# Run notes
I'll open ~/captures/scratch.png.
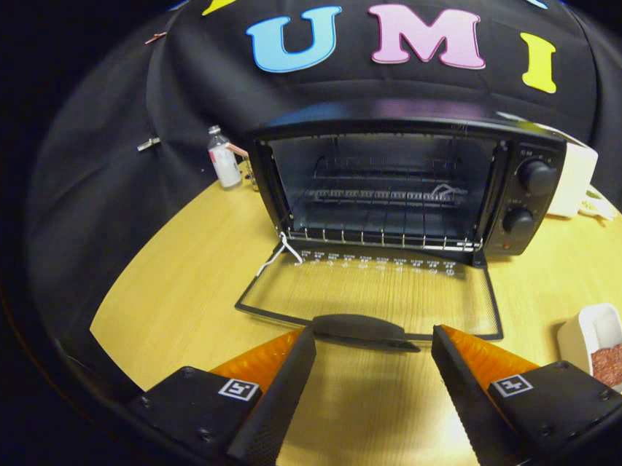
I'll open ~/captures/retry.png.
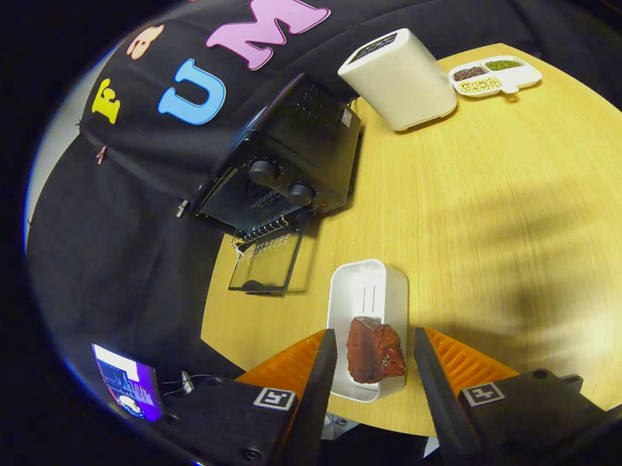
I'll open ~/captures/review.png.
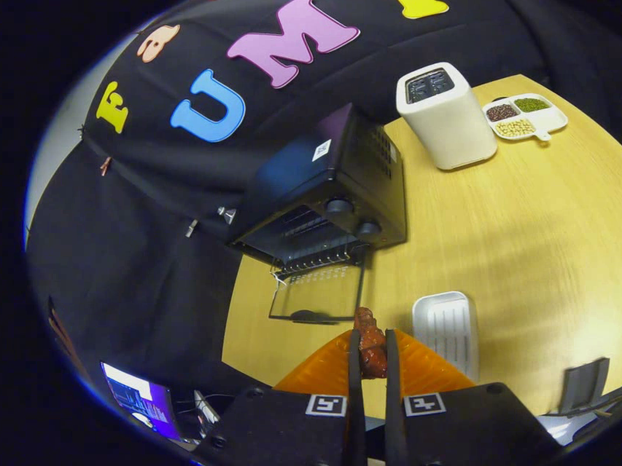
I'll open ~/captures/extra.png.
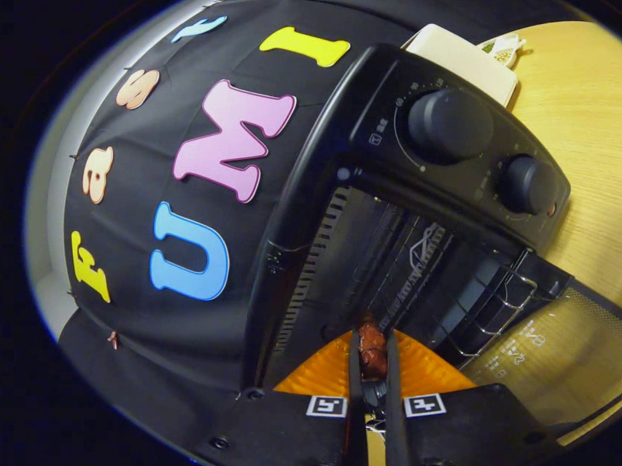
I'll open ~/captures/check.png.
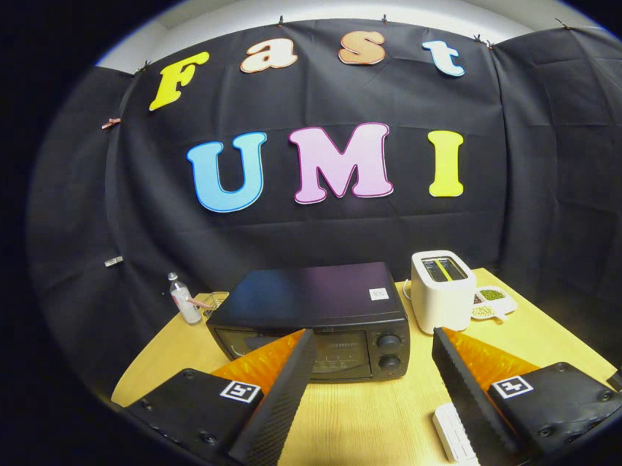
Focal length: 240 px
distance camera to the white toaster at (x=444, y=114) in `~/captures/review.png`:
0.254 meters
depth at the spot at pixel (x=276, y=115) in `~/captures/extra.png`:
0.600 meters
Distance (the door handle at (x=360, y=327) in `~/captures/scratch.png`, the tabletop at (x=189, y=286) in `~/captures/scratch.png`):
0.288 meters
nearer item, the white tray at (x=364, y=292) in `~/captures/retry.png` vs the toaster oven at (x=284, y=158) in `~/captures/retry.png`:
the white tray
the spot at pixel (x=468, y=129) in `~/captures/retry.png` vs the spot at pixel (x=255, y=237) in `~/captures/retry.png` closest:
the spot at pixel (x=468, y=129) in `~/captures/retry.png`
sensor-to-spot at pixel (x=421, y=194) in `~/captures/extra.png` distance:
0.093 meters
